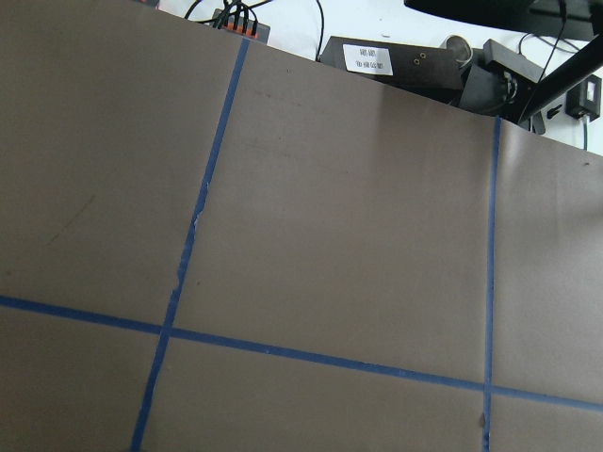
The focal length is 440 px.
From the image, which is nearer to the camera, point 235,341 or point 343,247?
point 235,341

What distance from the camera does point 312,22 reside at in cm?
77.1

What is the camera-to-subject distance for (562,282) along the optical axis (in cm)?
63.5

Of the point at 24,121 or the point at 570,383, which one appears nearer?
the point at 24,121

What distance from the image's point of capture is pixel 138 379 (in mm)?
449

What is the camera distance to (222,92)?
568 mm

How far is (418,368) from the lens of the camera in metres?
0.536

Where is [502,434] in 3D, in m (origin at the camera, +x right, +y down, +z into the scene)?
(0.250, 0.263, 0.543)

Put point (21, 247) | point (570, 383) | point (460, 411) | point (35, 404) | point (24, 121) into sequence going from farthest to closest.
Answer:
point (570, 383) → point (460, 411) → point (24, 121) → point (21, 247) → point (35, 404)

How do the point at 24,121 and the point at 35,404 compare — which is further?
the point at 24,121

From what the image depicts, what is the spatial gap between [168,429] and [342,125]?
428mm

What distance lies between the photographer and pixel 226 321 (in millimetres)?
489

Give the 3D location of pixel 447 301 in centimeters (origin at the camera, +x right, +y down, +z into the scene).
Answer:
(19.0, 10.2, 57.3)

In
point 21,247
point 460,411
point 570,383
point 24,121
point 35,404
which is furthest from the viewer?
point 570,383

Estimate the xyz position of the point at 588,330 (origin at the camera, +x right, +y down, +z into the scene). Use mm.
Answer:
(410, 153, 624)

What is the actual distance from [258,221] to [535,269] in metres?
0.407

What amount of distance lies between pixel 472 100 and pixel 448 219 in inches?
10.86

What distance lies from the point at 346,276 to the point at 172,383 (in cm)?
23.3

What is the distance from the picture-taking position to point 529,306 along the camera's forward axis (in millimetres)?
608

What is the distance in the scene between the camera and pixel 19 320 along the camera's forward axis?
1.423 feet

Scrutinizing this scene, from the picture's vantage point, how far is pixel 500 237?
62.6 cm

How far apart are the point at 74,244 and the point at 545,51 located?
957 mm

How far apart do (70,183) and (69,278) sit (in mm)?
107
